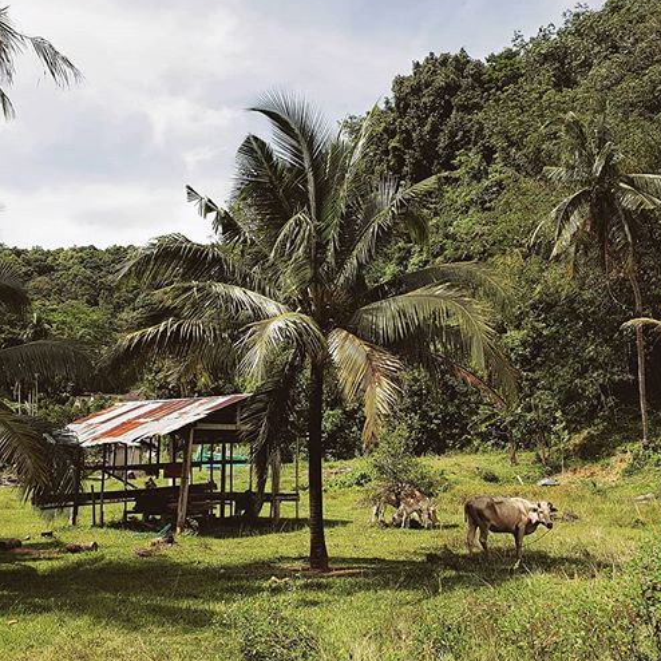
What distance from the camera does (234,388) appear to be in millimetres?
40784

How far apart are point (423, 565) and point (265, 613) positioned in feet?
17.8

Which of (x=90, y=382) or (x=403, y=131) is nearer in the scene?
(x=90, y=382)

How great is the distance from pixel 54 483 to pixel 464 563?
6.51m

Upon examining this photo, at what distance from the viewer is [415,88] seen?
4345cm

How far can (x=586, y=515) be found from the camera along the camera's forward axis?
1705 cm

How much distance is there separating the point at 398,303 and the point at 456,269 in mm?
1616

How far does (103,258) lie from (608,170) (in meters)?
60.9

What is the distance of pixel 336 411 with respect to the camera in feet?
121

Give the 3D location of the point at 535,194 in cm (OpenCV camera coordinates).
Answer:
(844, -558, 3032)

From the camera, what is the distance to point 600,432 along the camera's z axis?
27.5 m

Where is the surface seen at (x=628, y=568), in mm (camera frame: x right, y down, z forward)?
(2613, 2084, 6499)

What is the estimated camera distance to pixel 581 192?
24967 millimetres

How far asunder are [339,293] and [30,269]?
65591 millimetres

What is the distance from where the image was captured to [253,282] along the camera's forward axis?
38.9 ft

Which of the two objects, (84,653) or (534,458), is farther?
(534,458)

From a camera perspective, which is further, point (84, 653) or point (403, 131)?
point (403, 131)

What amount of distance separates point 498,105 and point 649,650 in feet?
118

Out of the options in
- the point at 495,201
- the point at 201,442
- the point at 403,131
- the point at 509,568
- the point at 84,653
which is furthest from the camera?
the point at 403,131

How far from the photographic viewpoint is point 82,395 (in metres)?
44.5

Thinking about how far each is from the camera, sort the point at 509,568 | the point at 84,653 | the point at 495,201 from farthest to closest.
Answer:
the point at 495,201
the point at 509,568
the point at 84,653

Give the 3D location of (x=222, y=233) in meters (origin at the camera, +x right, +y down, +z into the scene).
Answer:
(-1.80, -1.62, 12.33)

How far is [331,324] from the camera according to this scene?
11.5 m
